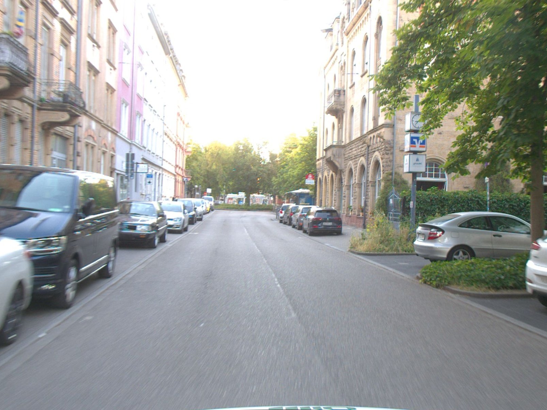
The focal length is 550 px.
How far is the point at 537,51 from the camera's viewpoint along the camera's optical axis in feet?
27.3

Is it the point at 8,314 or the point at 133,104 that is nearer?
the point at 8,314

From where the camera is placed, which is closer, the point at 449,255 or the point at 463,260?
the point at 463,260

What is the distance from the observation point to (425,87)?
41.1ft

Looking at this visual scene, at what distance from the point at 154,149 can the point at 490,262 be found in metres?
42.2

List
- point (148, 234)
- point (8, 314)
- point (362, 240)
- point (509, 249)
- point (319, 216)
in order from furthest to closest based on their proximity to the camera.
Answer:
point (319, 216), point (362, 240), point (148, 234), point (509, 249), point (8, 314)

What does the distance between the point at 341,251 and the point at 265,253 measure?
11.2ft

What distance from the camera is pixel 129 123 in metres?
37.5

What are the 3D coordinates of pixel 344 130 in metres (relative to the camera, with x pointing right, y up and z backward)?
(5.01, 5.05, -38.84)

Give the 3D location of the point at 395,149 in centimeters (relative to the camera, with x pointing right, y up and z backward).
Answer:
(634, 273, -2857)

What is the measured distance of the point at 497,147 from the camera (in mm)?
11055

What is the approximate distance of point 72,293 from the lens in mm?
7862

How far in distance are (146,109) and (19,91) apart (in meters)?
29.3

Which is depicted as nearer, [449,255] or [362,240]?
[449,255]

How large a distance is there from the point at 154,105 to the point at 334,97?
61.4ft

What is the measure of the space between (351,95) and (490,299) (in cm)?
2887

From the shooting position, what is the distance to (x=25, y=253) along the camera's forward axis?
611cm

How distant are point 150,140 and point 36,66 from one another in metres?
28.0

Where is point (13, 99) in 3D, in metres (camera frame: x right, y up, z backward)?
(-7.46, 2.88, -15.99)

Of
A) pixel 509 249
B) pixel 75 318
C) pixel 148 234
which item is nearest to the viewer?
pixel 75 318

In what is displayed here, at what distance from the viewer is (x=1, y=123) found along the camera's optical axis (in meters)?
17.6

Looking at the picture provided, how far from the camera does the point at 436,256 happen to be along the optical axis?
45.0 feet

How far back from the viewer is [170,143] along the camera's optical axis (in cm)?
6214
